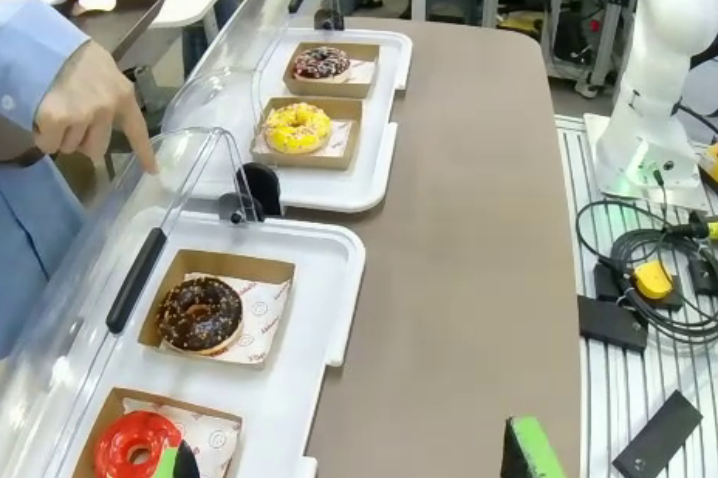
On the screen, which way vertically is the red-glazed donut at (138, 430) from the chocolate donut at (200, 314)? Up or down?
Down.
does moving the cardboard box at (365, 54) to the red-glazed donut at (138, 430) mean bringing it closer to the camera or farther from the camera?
Closer.
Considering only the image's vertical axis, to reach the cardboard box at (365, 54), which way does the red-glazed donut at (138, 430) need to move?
Up.
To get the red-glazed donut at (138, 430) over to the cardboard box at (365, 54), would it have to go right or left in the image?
Right.
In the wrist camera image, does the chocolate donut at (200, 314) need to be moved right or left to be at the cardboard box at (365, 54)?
Right.
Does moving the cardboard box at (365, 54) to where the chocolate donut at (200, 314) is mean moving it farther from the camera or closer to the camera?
Closer.
